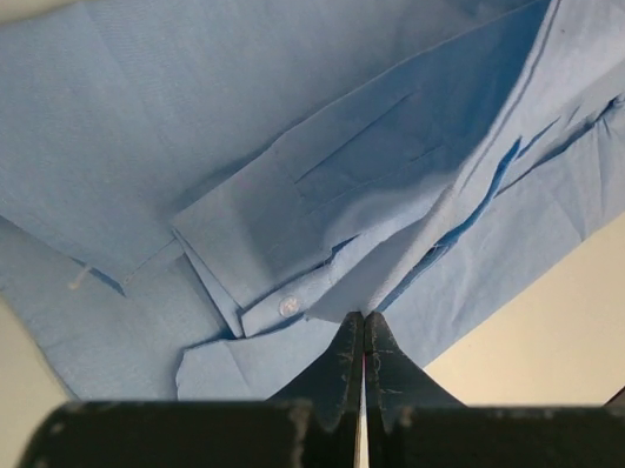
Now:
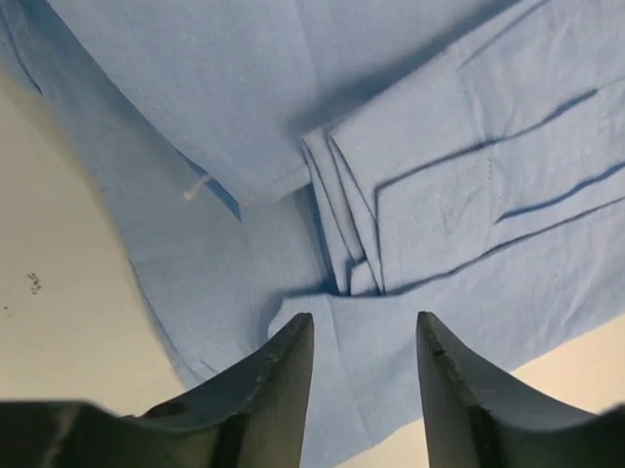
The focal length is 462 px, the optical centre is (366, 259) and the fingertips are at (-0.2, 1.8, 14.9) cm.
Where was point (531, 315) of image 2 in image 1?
[419, 323]
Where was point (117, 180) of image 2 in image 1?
[12, 280]
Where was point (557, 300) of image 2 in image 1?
[439, 306]
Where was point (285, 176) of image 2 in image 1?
[158, 253]
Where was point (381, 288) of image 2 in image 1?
[270, 326]
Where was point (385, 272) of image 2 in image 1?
[268, 314]
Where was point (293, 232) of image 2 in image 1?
[185, 295]
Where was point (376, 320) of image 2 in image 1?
[272, 352]
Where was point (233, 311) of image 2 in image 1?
[143, 371]
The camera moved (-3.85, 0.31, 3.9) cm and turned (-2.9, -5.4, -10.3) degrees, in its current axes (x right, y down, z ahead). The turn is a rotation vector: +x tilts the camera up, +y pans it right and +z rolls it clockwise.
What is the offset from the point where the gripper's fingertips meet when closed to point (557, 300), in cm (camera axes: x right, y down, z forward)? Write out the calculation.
Match in image 1: (439, 306)
Lens distortion: small
Corrected for the turn = (439, 306) rotated by (2.9, 5.4, 10.3) degrees = (476, 300)
Parallax in x = 476 − 557 = -81 px
Pixels from centre = 476 − 366 = 110 px
Depth = (focal length × move right − pixels from centre × move ahead) ÷ parallax = (462 × (-3.85) − 110 × 3.9) ÷ (-81) = (-1778.7 − 429) ÷ (-81) = -2207.7 ÷ (-81) = 27.3 cm
Right of the camera = (x − centre x) × depth ÷ focal length = (557 − 366) × 27.3 ÷ 462 = 11.3 cm
Down from the camera = (y − centre y) × depth ÷ focal length = (300 − 259) × 27.3 ÷ 462 = 2.4 cm
From the fingertips = (right, down, depth) − fingertips = (11.3, 2.4, 27.3) − (-0.2, 1.8, 14.9) = (11.5, 0.6, 12.4) cm
Between the fingers? no
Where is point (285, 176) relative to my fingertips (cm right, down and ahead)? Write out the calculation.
Match in image 1: (158, 253)
Lens distortion: small
Corrected for the turn = (158, 253) rotated by (2.9, 5.4, 10.3) degrees = (214, 198)
Parallax in x = 214 − 285 = -71 px
Pixels from centre = 214 − 366 = -152 px
Depth = (focal length × move right − pixels from centre × move ahead) ÷ parallax = (462 × (-3.85) − (-152) × 3.9) ÷ (-71) = (-1778.7 − (-592.8)) ÷ (-71) = -1185.9 ÷ (-71) = 16.7 cm
Right of the camera = (x − centre x) × depth ÷ focal length = (285 − 366) × 16.7 ÷ 462 = -2.9 cm
Down from the camera = (y − centre y) × depth ÷ focal length = (176 − 259) × 16.7 ÷ 462 = -3.0 cm
From the fingertips = (right, down, depth) − fingertips = (-2.9, -3.0, 16.7) − (-0.2, 1.8, 14.9) = (-2.7, -4.8, 1.8) cm
Between the fingers? no
